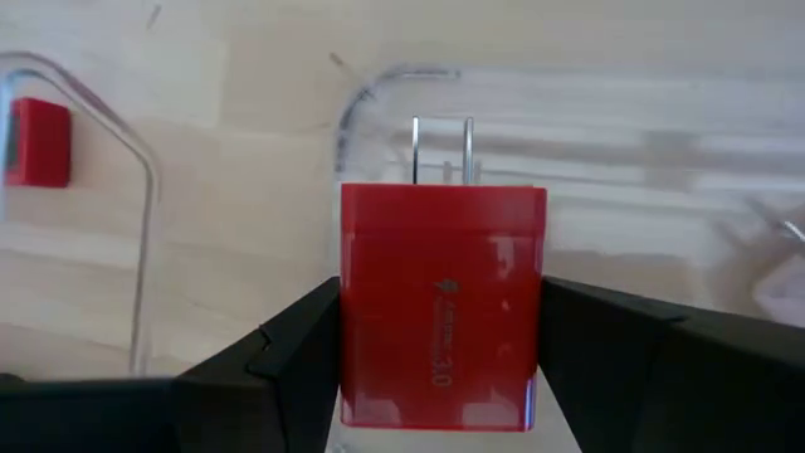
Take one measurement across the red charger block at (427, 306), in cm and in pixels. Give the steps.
Physical size: about 4.1 cm
Endpoints: (341, 305), (538, 309)
Size in the image = sqrt((538 - 341)^2 + (309 - 305)^2) = 197 px
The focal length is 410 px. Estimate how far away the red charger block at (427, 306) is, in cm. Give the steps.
Distance from the camera = focal length * physical size / size in the image = 410 * 4.1 / 197 = 8.5 cm
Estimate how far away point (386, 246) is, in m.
0.08
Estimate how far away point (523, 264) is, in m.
0.08
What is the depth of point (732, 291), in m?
0.12
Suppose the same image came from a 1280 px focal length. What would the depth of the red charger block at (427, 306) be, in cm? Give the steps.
Distance from the camera = focal length * physical size / size in the image = 1280 * 4.1 / 197 = 26.6 cm
